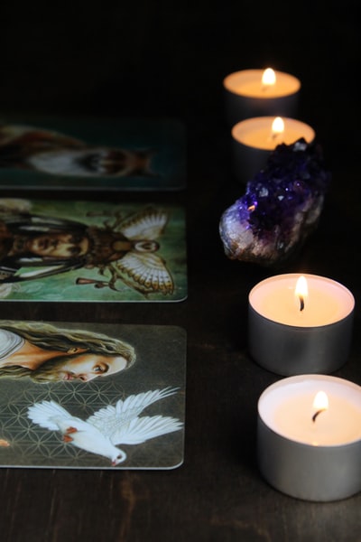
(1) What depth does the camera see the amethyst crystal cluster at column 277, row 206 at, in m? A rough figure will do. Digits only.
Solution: 0.59
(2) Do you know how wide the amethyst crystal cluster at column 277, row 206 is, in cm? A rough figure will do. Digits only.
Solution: 3
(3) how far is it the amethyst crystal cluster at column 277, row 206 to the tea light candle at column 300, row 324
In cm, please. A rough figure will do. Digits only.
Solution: 6
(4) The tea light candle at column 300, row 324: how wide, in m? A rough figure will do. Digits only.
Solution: 0.04
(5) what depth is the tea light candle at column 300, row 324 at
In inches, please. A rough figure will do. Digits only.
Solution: 22
